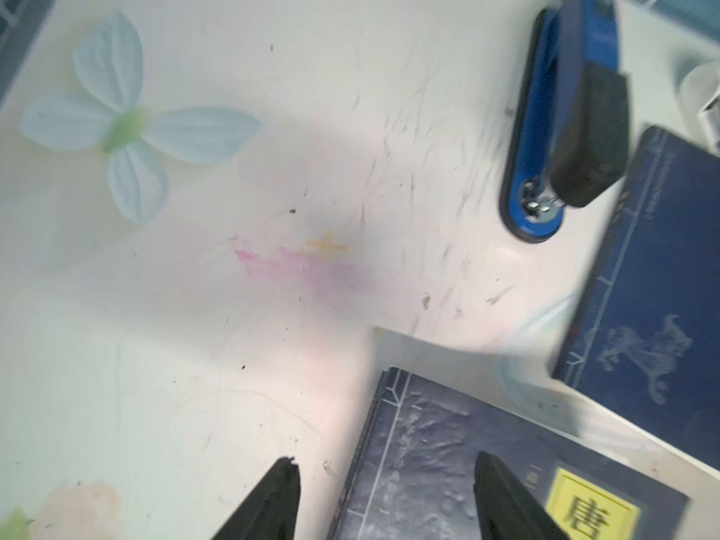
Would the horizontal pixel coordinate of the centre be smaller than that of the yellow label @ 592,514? Yes
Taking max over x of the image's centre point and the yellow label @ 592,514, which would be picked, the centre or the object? The object
